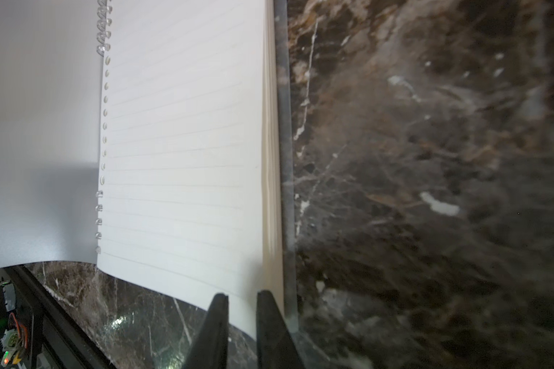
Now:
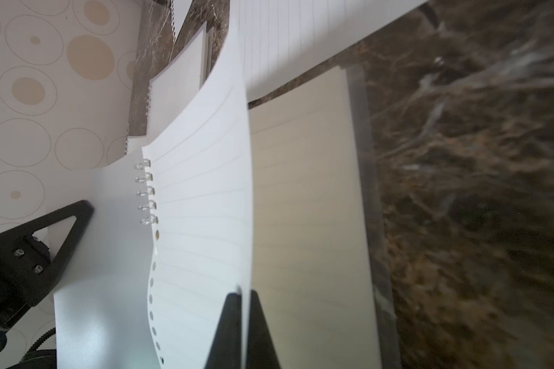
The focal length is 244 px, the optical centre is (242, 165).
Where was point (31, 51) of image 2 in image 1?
out of view
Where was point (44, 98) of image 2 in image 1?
out of view
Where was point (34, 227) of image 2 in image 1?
moved
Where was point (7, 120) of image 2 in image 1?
out of view
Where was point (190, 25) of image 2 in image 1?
out of view
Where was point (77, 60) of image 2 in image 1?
out of view
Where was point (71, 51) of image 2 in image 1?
out of view
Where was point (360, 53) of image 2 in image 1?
out of view
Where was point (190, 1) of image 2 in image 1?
out of view
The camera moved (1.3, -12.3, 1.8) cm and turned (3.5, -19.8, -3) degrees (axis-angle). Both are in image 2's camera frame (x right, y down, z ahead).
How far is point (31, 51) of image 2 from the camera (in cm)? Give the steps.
In image 1: out of view, so can't triangulate
Depth by eye ≈ 56.1 cm
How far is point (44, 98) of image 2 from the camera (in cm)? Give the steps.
In image 1: out of view, so can't triangulate
Depth by eye ≈ 57.7 cm
